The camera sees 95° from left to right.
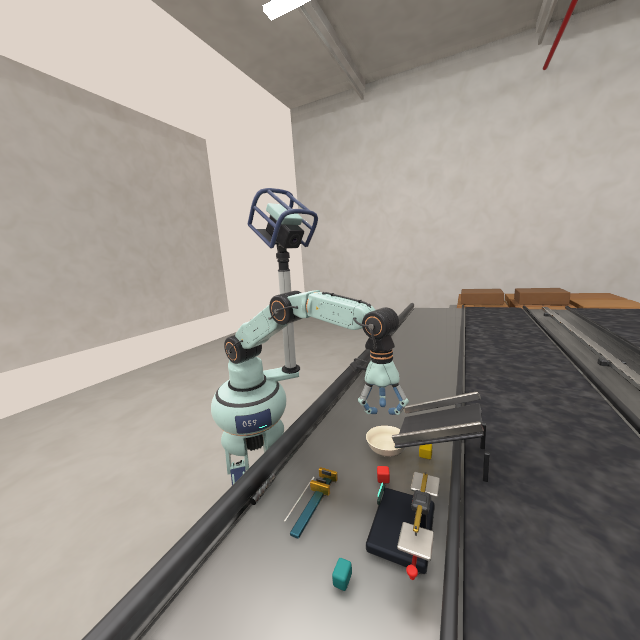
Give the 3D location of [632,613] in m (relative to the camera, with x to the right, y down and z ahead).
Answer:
(0.509, 0.478, 0.476)

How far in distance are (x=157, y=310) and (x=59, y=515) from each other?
19.746 feet

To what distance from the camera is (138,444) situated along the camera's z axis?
8.433ft

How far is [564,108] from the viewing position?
4878mm

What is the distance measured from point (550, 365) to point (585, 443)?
67.8 centimetres

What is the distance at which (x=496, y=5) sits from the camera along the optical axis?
4325 mm

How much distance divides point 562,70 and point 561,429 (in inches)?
263.12

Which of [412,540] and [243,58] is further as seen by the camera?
[243,58]

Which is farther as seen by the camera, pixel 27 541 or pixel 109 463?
pixel 109 463

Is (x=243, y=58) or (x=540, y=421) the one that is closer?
(x=540, y=421)

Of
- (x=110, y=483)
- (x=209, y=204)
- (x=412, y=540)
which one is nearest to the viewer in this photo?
(x=412, y=540)

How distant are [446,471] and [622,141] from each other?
6725 millimetres

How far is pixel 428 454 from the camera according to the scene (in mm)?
918

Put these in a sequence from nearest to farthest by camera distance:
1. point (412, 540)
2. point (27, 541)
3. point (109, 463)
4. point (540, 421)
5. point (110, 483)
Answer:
point (412, 540), point (540, 421), point (27, 541), point (110, 483), point (109, 463)

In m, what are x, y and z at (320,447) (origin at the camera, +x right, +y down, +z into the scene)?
(0.002, 0.445, 1.021)

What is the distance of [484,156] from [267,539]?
22.294 ft

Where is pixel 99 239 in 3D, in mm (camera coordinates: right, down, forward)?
(-4540, -1657, 6021)

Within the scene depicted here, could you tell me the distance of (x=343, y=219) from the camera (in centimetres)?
692.2

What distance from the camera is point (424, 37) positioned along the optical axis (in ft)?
15.99

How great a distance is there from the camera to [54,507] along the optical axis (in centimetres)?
193.7

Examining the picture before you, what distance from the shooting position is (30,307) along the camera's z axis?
16.716 feet

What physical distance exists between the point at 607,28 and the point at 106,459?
337.99 inches

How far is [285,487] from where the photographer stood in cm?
85.2
